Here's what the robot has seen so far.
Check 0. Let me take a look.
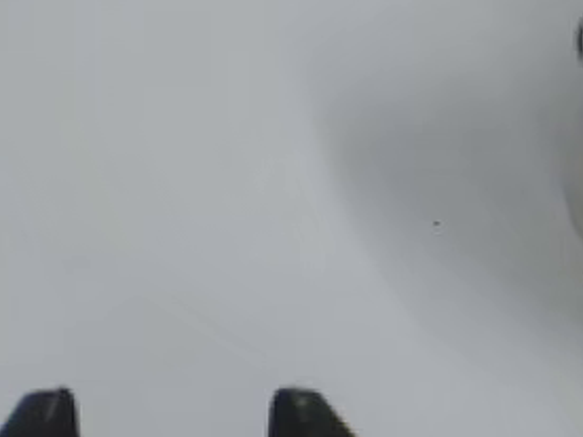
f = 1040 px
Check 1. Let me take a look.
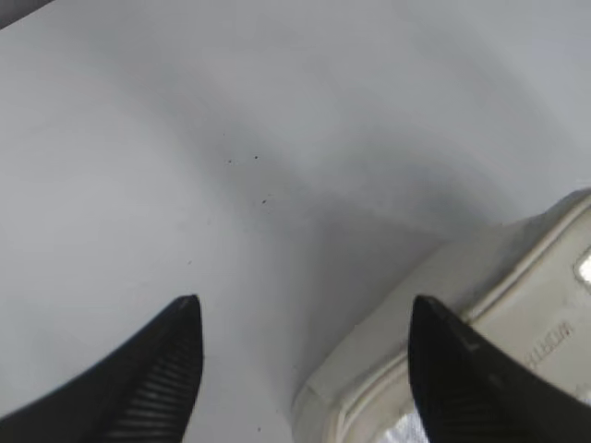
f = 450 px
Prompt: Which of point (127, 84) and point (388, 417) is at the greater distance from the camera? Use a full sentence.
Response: Between point (127, 84) and point (388, 417), the greater distance from the camera belongs to point (127, 84).

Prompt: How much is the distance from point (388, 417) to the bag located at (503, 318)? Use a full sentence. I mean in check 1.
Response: The real-world distance between point (388, 417) and the bag located at (503, 318) is approximately 0.056 m.

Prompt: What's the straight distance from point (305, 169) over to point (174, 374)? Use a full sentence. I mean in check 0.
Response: distance from point (305, 169) to point (174, 374) is roughly 0.127 m

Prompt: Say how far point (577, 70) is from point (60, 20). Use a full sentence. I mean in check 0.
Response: Point (577, 70) and point (60, 20) sit about 0.270 m from each other.

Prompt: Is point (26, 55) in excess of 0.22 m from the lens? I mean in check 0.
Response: Yes.

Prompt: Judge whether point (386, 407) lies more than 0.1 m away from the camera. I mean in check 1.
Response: Yes.

